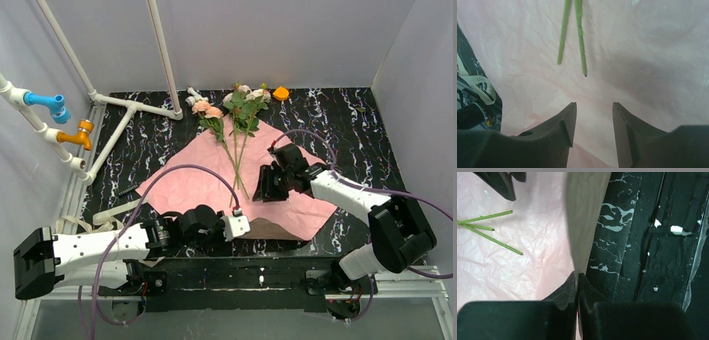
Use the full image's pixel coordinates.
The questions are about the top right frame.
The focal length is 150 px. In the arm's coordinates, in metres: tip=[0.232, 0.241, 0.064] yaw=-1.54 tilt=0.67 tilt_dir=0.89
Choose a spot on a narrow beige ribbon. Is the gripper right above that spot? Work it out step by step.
Narrow beige ribbon: at (472, 80)
Spot straight below the gripper: (614, 86)
Gap right in the image ≈ -0.373 m
Gap up in the image ≈ -0.070 m, after correcting for the viewing angle (in raw pixels, the point is above the landing spot)
Image right, in the arm's axes = (cos(yaw), sin(yaw)) = (cos(-1.54), sin(-1.54)) = (0.031, -1.000)
Image up, in the arm's axes = (-sin(yaw), cos(yaw)) = (1.000, 0.031)
Move = gap right × image right + gap up × image up = -0.373 × (0.031, -1.000) + (-0.070) × (1.000, 0.031) = (-0.082, 0.371) m
Target = tip + move = (0.232, 0.241) + (-0.082, 0.371) = (0.150, 0.612) m
Distance to move = √((-0.082)² + 0.371²) = 0.380 m
Lined up (within 0.02 m)? 0.380 ≥ 0.02, so no
